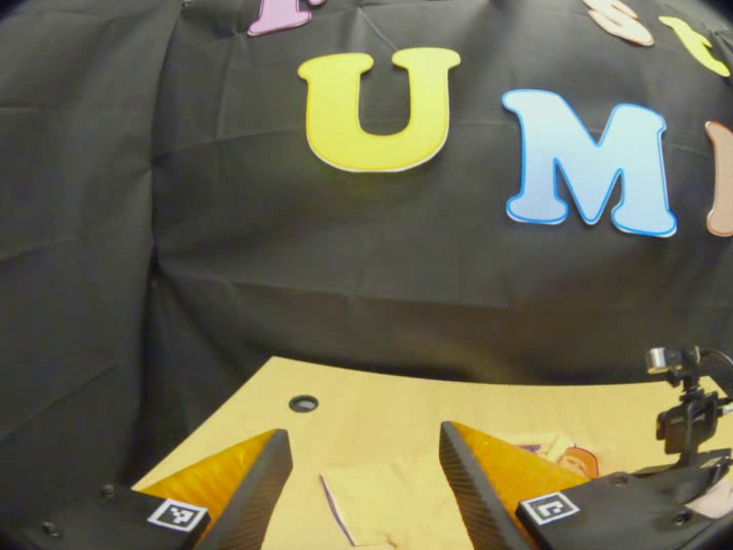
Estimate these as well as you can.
[INFO] pixel x=248, y=394 to pixel x=489, y=348 dist (cm): 51
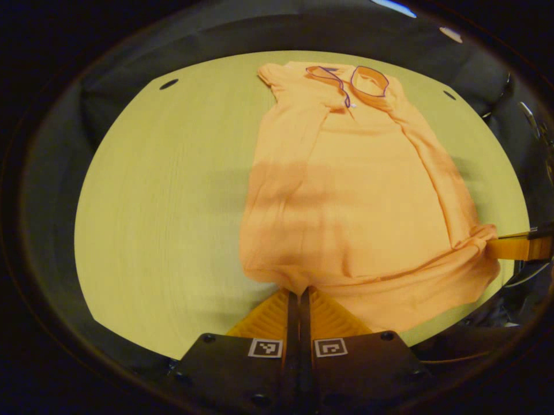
[INFO] the pale wooden table at x=160, y=202 to the orange polo shirt at x=356, y=191 dist (cm): 22
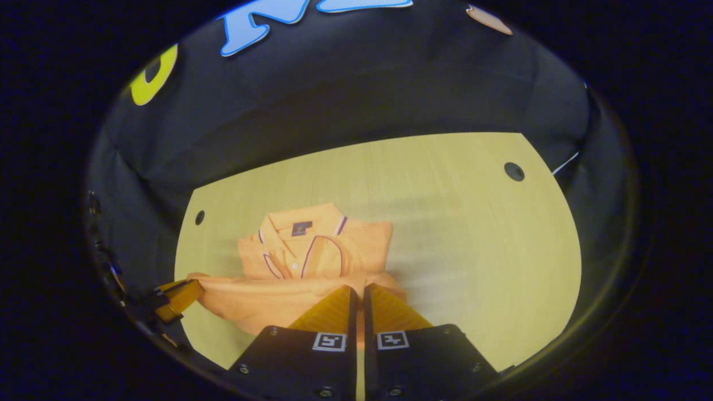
[INFO] pixel x=425, y=225 to the shirt at x=312, y=247 dist (cm): 21
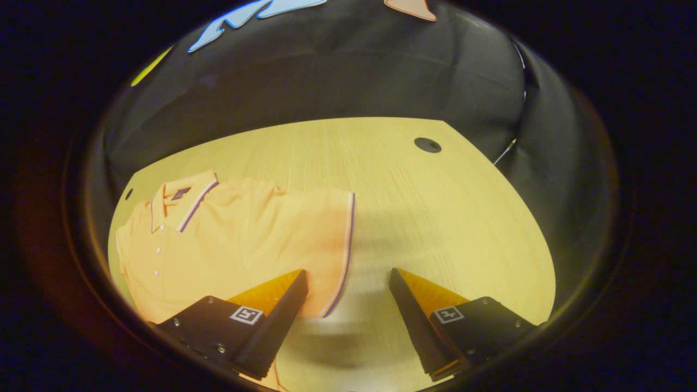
[INFO] the orange polo shirt at x=234, y=239 to pixel x=386, y=114 dist (cm): 51
